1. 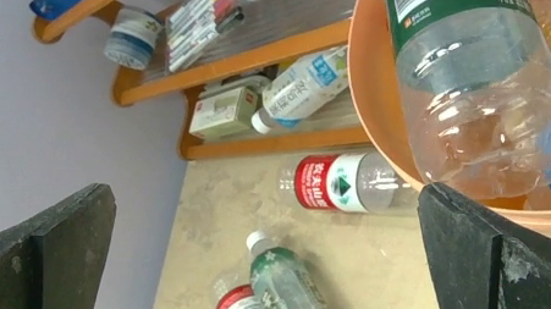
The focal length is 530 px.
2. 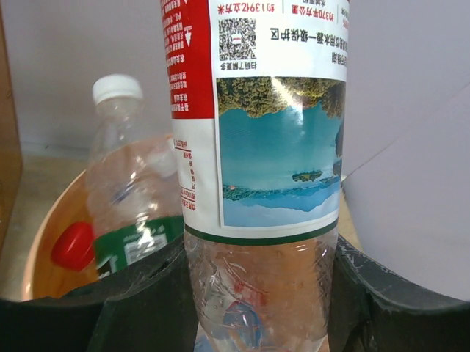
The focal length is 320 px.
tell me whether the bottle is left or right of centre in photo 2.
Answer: left
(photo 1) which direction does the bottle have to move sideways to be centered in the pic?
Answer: left
